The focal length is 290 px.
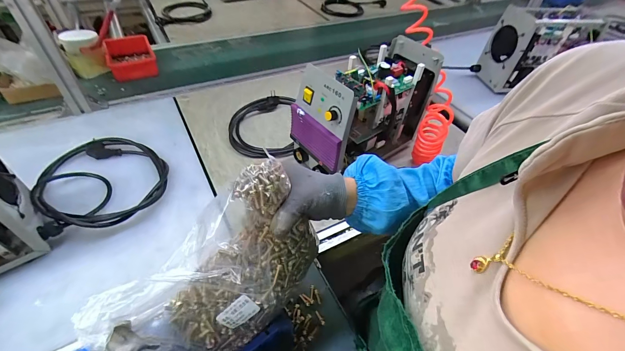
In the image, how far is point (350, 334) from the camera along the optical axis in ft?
1.446

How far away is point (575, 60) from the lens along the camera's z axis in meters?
0.211

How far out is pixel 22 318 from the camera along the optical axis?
1.478 ft

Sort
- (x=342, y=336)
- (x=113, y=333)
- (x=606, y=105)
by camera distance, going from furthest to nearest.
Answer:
(x=342, y=336), (x=113, y=333), (x=606, y=105)

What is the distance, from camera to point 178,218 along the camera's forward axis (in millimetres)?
607

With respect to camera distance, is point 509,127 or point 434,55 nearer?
point 509,127

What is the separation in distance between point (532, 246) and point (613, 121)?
8.1 centimetres

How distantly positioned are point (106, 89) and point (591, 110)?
1077mm

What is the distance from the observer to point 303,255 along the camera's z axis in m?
0.366

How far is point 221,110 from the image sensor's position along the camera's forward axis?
0.867 meters

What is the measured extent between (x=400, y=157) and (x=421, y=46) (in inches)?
10.76

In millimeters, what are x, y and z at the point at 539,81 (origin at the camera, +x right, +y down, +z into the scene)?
(177, -73, 227)

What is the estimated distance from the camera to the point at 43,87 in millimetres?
805

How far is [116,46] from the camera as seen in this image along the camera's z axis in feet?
3.290

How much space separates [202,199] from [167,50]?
2.457 feet

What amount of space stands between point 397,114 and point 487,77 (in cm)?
60.4

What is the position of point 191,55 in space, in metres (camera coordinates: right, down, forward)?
(-0.446, -0.444, 1.078)

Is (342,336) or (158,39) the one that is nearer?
(342,336)

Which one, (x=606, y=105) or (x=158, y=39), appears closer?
(x=606, y=105)

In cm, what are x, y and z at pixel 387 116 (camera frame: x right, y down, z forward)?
(17.1, -13.3, 66.5)

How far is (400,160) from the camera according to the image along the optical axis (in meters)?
0.753

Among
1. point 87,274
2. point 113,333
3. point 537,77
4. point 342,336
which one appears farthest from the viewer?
point 87,274

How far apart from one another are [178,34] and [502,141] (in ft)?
4.312
